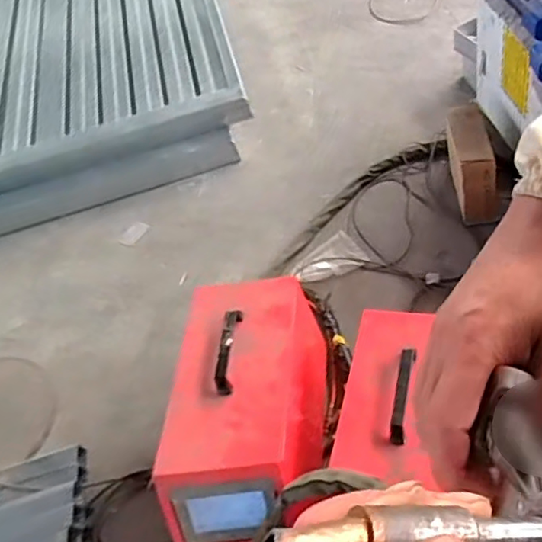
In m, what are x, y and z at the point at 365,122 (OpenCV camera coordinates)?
(0.381, -0.595, 2.222)

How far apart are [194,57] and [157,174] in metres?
0.54

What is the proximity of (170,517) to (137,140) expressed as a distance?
146.8 centimetres

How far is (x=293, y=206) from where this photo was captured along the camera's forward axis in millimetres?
2142

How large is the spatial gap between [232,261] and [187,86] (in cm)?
78.8

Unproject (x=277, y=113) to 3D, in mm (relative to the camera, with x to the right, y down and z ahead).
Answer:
(43, -629, 2292)

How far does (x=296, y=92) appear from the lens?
2.37 meters

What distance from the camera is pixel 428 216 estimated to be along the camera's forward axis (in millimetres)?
1893

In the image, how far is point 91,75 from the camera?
8.470ft

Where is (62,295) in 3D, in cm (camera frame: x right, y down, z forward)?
(-63.1, 6.1, 213.9)

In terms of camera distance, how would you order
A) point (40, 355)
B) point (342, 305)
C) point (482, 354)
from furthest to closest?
1. point (40, 355)
2. point (342, 305)
3. point (482, 354)

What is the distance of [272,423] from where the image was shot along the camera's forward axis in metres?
1.25

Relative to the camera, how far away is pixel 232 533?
4.178ft

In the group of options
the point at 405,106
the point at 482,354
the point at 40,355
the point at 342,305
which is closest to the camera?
the point at 482,354

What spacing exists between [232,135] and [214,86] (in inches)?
8.65

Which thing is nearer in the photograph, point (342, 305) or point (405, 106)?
point (342, 305)

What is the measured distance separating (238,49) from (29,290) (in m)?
1.29

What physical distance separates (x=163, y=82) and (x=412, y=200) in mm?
1155

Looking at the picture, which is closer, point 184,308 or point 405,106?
point 184,308

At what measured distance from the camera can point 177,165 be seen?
2.32 meters

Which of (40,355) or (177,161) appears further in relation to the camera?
(177,161)

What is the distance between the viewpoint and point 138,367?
6.165 ft

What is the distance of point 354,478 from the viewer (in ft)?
3.50
